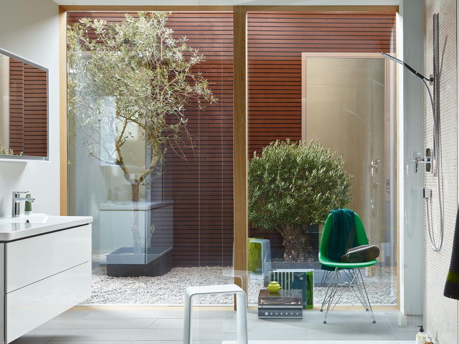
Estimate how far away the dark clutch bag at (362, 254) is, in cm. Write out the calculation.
Endpoints: (341, 257), (380, 253)
True size ≈ 20.2 cm
Apparent size = √((380 − 341)² + (257 − 253)²) = 39 px
Focal length ≈ 630 px
Distance from the camera = focal length × true size ÷ apparent size = 630 × 20.2 ÷ 39 = 326.3 cm
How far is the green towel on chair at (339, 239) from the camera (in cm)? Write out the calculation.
Endpoints: (343, 208), (332, 270)
True size ≈ 32.3 cm
Apparent size = √((343 − 332)² + (270 − 208)²) = 63 px
Distance from the camera = focal length × true size ÷ apparent size = 630 × 32.3 ÷ 63 = 323.0 cm
